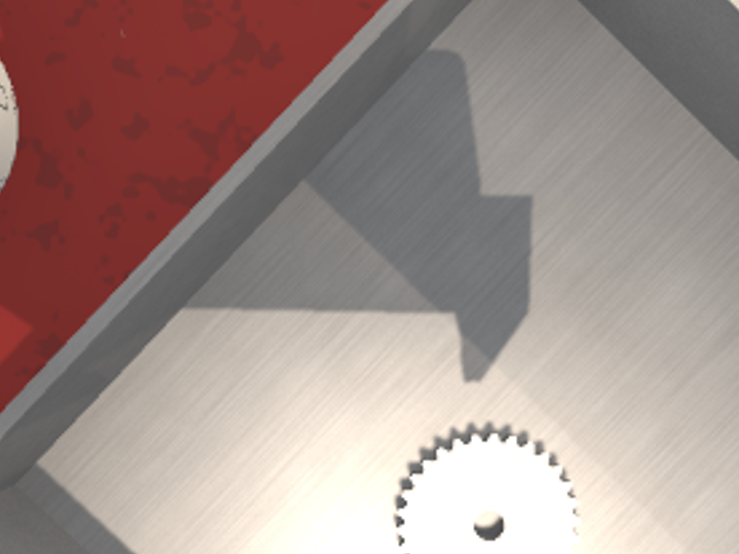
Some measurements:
Looking through the camera, the bin near [705, 413] is about 263 millimeters away.
The camera's distance to the gear near [504, 552] comes out to 253 millimeters.
The photo places point [668, 14] at a depth of 239 millimeters.
Taking depth into account, the bin near [705, 413] and the gear near [504, 552] are 67 millimeters apart.
The z-distance from the camera to point [552, 528] is 253 millimeters.
distance from point [716, 373] to point [668, 14] is roughly 94 millimeters
